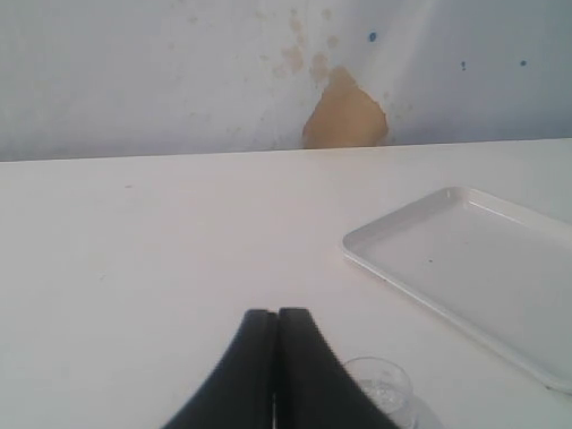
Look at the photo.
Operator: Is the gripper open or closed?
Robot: It looks closed
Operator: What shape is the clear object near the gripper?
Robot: Round, like a small cup
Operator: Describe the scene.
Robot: A pale tabletop stands against a light wall with brown and dark marks on it. A shallow white tray lies on the right, and a small clear round object sits near the bottom edge. Dark gripper fingers reach in from the bottom of the view.
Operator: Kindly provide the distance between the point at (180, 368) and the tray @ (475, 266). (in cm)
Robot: About 25.4 centimetres.
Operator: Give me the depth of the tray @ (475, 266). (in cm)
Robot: About 47.5 centimetres.
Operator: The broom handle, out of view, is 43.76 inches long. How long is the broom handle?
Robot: The broom handle is 43.76 inches long.
